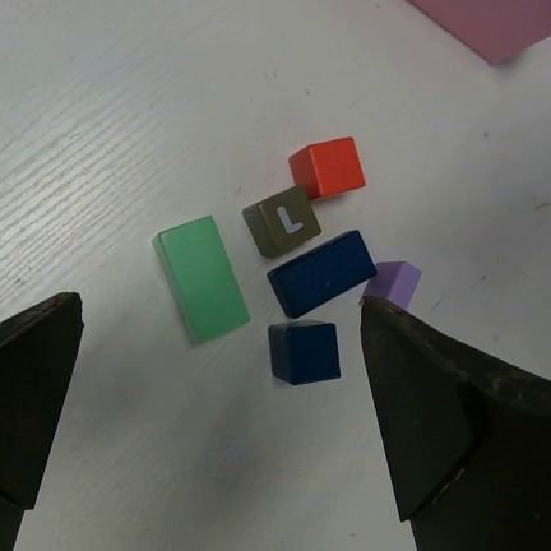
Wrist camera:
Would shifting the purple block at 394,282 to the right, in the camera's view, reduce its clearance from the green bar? No
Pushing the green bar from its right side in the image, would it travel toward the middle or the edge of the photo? The edge
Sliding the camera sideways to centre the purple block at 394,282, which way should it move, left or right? Right
